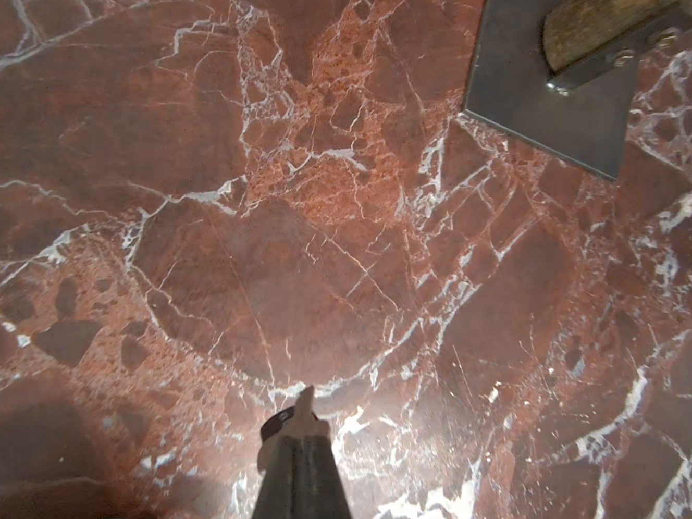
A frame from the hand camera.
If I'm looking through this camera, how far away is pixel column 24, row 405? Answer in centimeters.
16.2 cm

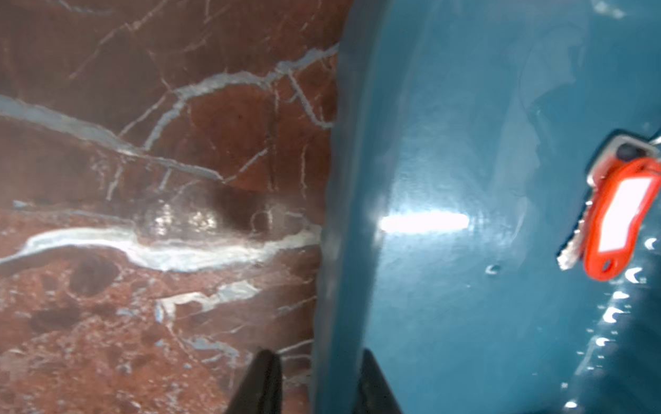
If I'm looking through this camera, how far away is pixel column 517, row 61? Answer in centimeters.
10.9 cm

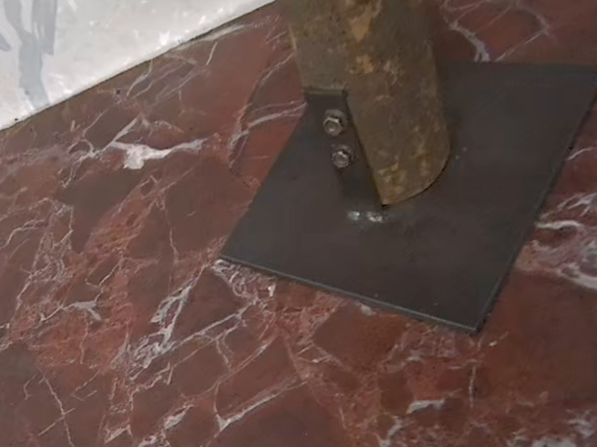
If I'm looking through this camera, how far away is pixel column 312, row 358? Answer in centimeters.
31.0 cm

